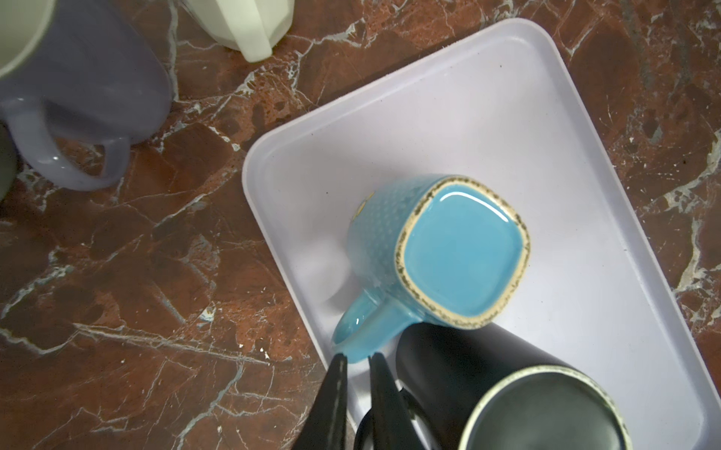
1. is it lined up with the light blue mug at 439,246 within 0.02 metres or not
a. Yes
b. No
b
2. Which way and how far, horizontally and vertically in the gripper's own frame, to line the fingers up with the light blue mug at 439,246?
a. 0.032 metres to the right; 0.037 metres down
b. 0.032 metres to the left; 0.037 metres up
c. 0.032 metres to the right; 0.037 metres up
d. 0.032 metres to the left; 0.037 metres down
c
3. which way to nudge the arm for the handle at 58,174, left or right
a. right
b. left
b
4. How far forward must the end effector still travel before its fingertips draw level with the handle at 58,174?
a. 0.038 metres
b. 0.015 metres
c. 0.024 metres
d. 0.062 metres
d
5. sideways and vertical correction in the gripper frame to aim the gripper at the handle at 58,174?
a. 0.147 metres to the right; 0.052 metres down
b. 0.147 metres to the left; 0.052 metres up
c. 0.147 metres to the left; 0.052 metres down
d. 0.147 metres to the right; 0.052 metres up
b
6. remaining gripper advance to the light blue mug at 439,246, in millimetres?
22 millimetres
